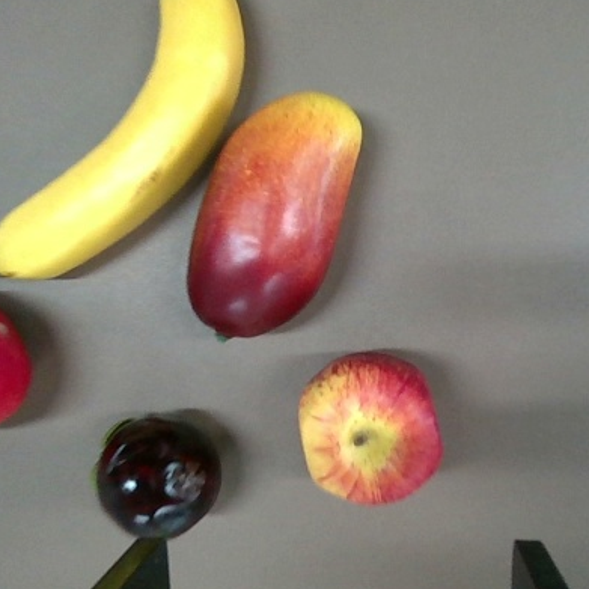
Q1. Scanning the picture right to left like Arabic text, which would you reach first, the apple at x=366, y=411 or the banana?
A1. The apple.

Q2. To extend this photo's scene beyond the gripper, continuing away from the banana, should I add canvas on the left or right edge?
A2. Right.

